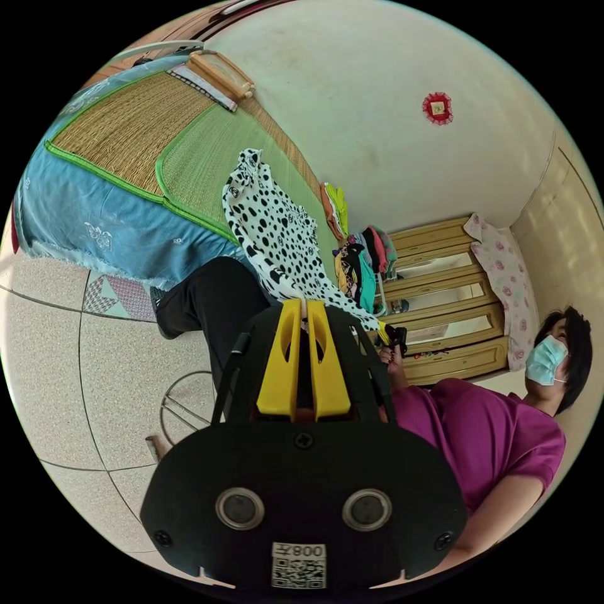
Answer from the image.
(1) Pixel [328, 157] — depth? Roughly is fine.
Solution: 1.2 m
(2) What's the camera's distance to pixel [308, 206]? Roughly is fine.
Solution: 1.1 m
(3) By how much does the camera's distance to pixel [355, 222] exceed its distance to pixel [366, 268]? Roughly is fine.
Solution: 0.7 m
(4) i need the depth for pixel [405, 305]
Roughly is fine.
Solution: 2.1 m
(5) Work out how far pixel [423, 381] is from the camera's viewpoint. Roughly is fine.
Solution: 1.8 m
